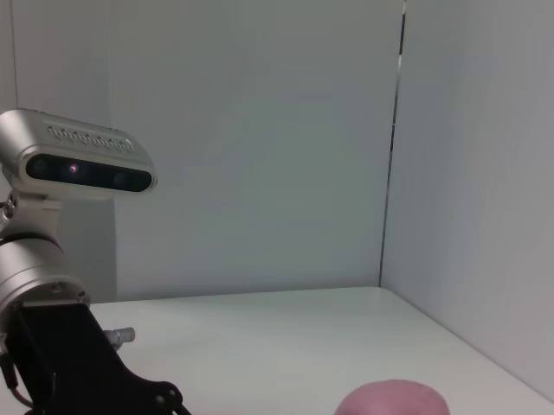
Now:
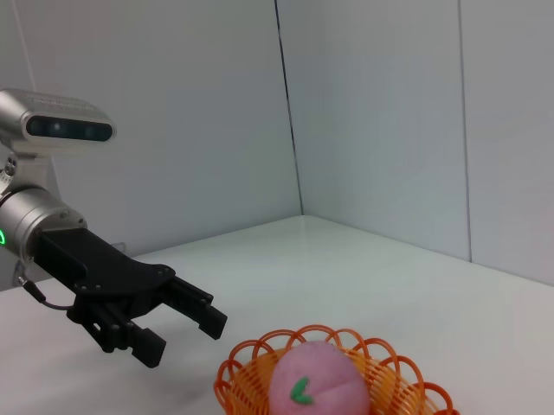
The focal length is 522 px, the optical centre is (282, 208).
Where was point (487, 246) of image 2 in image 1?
out of view
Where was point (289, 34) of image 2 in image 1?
[409, 76]
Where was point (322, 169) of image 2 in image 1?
[415, 242]
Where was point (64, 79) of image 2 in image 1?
[142, 86]
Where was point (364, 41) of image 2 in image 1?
[507, 107]
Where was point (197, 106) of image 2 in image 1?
[283, 141]
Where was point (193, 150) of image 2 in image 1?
[268, 189]
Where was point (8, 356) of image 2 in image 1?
out of view
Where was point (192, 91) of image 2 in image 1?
[281, 123]
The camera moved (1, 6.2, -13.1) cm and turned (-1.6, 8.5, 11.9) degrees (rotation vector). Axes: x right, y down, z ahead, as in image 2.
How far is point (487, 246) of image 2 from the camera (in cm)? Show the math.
Same point in image 1: out of view, so can't triangulate
Depth by eye ≈ 57.3 cm
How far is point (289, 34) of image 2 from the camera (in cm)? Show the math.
Same point in image 1: (409, 76)
Lens distortion: small
With the camera's turn undone = (409, 76) rotated by (1.6, -8.5, -11.9) degrees = (300, 48)
Shift in y = 48 - 34 = 14 px
Pixels from centre = 48 - 208 = -160 px
Depth = (focal length · move down - pixels from centre · move ahead) / shift = (522 · 6.2 - (-160) · (-13.1)) / 14 = (3236.4 - 2096) / 14 = 1140.4 / 14 = 81.5 cm
